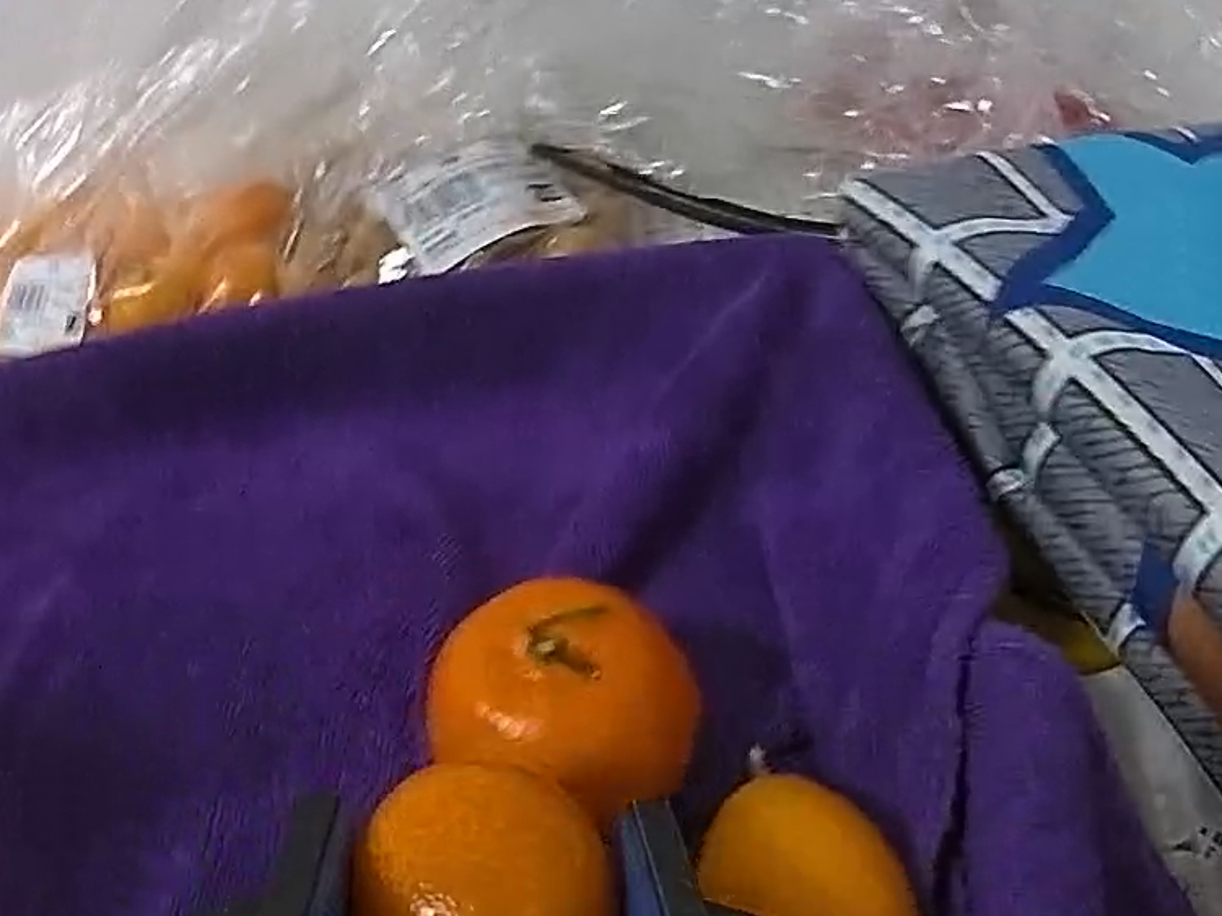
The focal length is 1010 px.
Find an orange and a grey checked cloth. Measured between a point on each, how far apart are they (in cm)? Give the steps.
Orange: pixel (567, 682), depth: about 14.2 cm
Grey checked cloth: pixel (1110, 454), depth: about 14.4 cm
Difference across the image: about 10.0 cm
Depth difference = 14.4 - 14.2 = 0.2 cm
Total distance = sqrt(difference across the image^2 + depth difference^2) = sqrt(10.0^2 + 0.2^2) = 10.0 cm
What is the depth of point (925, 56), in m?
0.273
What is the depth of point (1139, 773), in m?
0.147
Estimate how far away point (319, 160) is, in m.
0.318
